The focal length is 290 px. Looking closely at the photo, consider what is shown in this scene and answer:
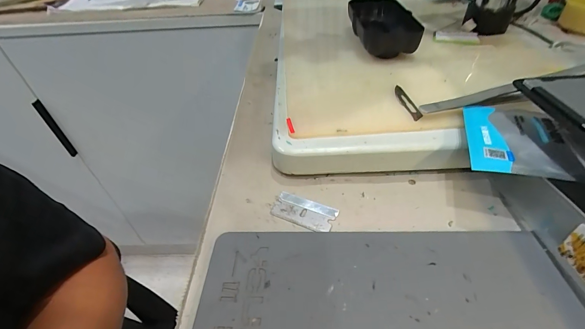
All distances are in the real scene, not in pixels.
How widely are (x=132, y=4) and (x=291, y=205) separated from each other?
0.61m

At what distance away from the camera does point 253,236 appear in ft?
0.54

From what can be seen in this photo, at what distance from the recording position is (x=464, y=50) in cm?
25.9

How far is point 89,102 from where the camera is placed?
0.68 meters

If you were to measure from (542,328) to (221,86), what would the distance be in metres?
0.62

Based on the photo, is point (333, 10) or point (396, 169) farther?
point (333, 10)

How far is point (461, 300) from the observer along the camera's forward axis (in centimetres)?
13.2

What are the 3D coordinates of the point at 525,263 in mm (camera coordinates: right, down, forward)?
(115, 49, 144)

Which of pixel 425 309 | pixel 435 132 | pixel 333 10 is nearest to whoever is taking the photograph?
pixel 425 309

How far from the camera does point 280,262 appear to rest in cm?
15.1

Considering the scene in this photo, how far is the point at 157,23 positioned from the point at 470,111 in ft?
1.81

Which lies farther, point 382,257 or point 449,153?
point 449,153

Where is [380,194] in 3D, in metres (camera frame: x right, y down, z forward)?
(0.057, 0.019, 0.188)

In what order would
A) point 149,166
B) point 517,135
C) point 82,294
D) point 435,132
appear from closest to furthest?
point 517,135, point 435,132, point 82,294, point 149,166

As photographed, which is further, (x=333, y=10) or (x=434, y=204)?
(x=333, y=10)

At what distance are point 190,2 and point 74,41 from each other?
0.24 meters

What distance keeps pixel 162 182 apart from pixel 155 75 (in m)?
0.34

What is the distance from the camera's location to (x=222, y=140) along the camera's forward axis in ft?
2.59

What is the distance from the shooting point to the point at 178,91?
2.192 ft

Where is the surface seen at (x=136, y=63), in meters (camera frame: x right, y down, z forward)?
(-0.328, -0.212, 0.613)

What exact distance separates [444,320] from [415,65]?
0.20 metres

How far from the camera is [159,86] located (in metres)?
0.66

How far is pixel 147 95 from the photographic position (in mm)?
682
